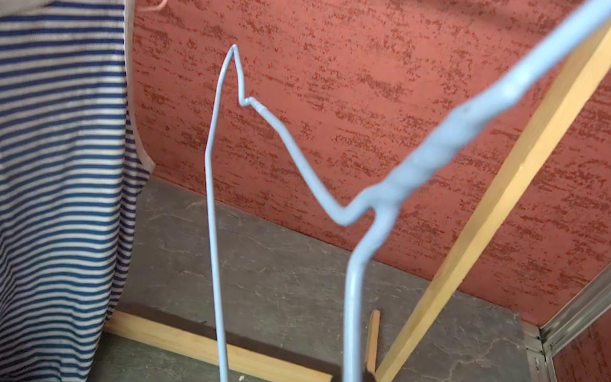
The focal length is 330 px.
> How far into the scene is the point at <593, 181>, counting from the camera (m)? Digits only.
0.433
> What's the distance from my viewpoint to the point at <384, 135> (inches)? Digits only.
20.2
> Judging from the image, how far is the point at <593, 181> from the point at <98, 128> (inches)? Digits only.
24.7
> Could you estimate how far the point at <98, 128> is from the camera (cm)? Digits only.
36.3
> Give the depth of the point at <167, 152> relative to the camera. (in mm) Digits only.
717
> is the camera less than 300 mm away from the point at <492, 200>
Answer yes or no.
Yes
